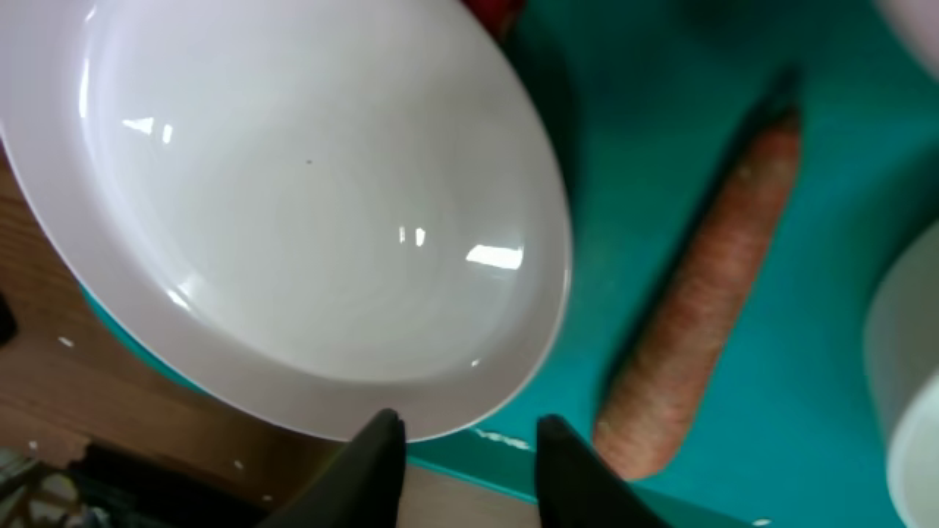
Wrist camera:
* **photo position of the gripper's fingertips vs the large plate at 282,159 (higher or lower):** lower
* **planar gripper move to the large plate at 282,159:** 5.9 cm left; 3.7 cm up
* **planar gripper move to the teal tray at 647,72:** 4.5 cm right; 6.4 cm up
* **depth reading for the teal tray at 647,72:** 11.8 cm
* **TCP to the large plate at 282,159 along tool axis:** 7.8 cm
